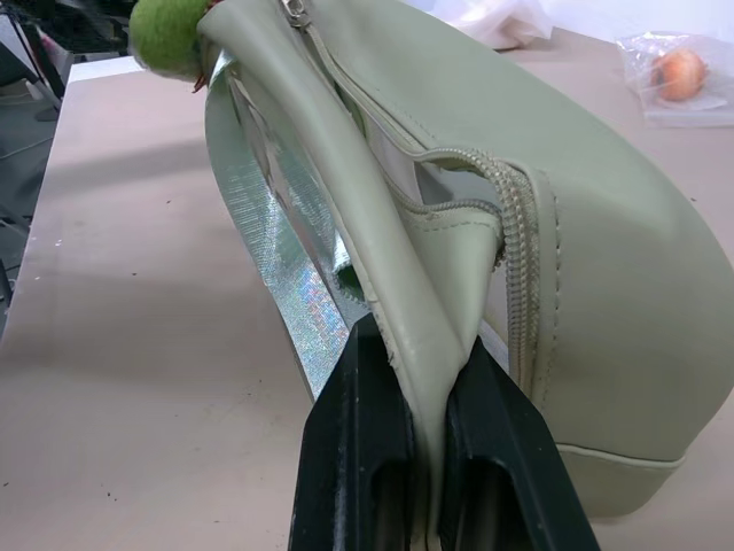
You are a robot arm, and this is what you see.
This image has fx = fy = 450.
| the surface at column 252, row 20 depth value | 11.3cm |
| camera depth of the zipper track located at column 518, row 246 | 8.1cm |
| estimated depth of the surface at column 414, row 443 | 6.2cm |
